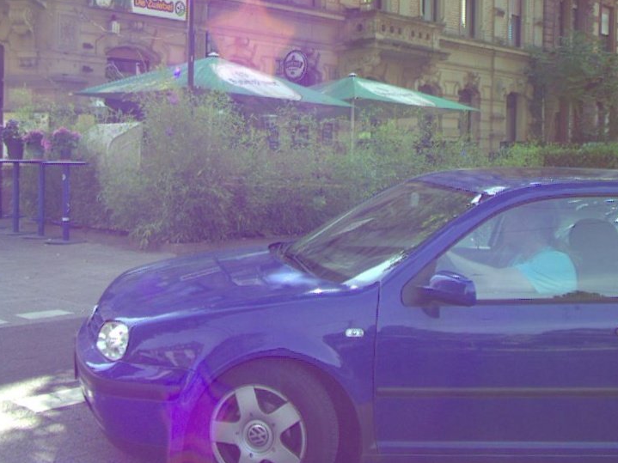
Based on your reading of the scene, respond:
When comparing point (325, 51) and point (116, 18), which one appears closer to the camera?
point (116, 18)

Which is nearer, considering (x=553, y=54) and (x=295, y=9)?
(x=295, y=9)

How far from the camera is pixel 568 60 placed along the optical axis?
33285 millimetres

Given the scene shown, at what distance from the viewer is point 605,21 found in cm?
3659

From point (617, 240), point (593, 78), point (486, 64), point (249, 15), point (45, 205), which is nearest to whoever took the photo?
point (617, 240)

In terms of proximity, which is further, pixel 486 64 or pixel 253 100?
pixel 486 64

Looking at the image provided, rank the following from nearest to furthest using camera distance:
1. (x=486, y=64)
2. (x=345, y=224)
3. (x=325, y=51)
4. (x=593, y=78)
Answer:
(x=345, y=224) → (x=325, y=51) → (x=486, y=64) → (x=593, y=78)

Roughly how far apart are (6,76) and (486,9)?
18219 millimetres

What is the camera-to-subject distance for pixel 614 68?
30101 millimetres

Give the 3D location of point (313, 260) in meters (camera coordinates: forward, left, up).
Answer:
(4.19, -0.01, -0.13)

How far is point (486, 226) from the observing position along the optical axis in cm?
389

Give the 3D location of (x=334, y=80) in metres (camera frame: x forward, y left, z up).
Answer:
(19.58, -0.56, 3.31)

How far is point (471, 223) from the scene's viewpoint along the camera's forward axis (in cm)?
389

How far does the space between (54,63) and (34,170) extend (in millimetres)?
3509

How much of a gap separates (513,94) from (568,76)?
253 centimetres

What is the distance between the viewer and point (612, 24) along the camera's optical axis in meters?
37.5

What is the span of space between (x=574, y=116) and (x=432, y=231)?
98.0ft

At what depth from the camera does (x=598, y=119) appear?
3651cm

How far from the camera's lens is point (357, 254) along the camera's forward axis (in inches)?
168

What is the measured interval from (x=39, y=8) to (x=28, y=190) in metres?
4.33

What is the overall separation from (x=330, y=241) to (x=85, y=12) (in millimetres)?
14015

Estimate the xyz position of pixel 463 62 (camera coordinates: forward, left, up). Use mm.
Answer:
(28554, -4901, 5285)

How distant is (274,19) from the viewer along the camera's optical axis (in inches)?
851
